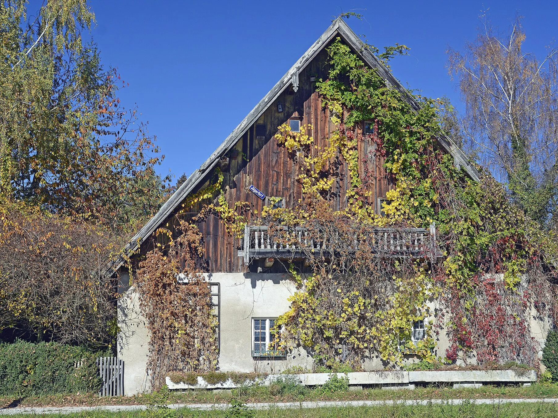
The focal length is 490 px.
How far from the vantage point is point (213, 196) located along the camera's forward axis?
1568 cm

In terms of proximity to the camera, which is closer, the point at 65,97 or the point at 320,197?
the point at 320,197

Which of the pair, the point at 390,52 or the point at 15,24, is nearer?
the point at 390,52

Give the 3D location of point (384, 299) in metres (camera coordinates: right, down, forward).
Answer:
(3.34, 2.86, 15.68)

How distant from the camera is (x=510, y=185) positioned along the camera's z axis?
2048 centimetres

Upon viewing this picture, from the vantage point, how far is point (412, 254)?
50.4 ft

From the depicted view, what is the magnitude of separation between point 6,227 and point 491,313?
15.1 m

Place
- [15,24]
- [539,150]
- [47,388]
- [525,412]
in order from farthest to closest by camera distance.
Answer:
[539,150]
[15,24]
[47,388]
[525,412]

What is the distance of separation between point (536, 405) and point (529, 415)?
1301 millimetres

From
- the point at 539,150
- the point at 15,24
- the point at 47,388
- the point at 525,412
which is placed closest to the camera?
the point at 525,412

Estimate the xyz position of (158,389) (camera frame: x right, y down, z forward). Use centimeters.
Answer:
(-351, 530, 1439)

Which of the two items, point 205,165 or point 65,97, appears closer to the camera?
point 205,165

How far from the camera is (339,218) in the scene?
1550 centimetres

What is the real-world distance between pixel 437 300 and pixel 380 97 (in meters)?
6.92

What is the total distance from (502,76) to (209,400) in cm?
2624

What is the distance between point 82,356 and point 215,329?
394 cm

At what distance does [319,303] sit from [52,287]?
787 centimetres

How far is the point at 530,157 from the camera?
95.4 feet

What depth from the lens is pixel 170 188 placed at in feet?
95.9

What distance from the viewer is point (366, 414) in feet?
35.7

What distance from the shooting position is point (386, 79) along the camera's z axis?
54.0 feet

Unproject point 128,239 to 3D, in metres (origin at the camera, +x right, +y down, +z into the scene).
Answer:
(-5.28, 1.06, 17.24)

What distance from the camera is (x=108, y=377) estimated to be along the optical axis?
14.6 metres
